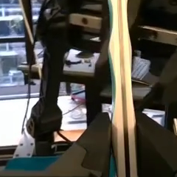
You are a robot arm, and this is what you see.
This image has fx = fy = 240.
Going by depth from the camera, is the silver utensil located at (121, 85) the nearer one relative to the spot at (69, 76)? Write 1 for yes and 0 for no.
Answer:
1
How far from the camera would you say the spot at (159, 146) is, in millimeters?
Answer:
Somewhere near 73 mm.
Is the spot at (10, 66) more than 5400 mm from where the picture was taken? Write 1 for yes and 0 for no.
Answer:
0
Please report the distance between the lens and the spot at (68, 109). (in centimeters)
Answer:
It's roughly 307.2 cm from the lens.
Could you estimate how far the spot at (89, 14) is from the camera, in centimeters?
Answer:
Looks like 21.2 cm.
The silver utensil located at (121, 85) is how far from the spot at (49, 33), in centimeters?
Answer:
I get 41.5 cm.
